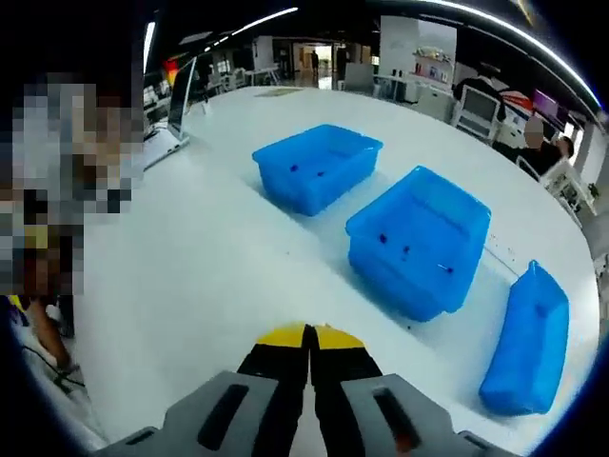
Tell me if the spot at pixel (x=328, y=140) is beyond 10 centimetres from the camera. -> yes
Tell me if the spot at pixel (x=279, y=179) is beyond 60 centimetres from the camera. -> no
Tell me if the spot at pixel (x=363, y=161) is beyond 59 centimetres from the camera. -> no
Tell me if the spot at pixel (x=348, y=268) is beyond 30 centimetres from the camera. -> no
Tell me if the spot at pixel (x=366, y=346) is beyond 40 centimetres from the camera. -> no
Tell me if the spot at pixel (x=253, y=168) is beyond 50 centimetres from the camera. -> no
